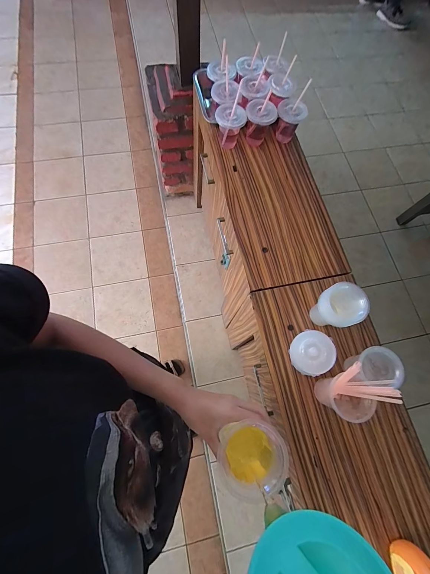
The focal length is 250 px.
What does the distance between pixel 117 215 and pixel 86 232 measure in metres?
0.19

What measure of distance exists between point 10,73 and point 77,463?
221.7 cm

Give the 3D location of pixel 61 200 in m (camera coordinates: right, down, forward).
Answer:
(-0.852, -0.478, 1.410)

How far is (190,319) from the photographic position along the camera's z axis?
1223mm

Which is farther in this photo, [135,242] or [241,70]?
[135,242]

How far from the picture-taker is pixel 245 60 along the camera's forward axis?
2.564 ft

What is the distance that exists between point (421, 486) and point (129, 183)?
169.0 centimetres

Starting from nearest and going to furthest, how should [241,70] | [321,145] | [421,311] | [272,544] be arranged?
[272,544], [241,70], [421,311], [321,145]

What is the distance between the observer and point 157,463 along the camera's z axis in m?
0.34

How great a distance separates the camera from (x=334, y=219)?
143.9 cm

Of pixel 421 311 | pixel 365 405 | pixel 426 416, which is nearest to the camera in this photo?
pixel 365 405

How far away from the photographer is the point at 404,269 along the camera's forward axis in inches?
53.28

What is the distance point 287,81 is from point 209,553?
68.05 inches

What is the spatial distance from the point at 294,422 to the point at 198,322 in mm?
704

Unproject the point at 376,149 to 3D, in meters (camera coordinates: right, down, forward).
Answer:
(1.031, -0.874, 1.615)

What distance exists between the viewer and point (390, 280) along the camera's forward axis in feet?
4.38

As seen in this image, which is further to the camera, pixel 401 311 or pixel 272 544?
pixel 401 311

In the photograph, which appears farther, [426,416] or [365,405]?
[426,416]

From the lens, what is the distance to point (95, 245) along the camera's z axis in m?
1.39

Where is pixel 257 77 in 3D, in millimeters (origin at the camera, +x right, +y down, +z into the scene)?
(128, -636, 772)

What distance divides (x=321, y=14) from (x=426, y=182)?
1.48 metres

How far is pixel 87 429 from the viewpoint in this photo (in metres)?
0.21

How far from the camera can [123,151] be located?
1.54 m
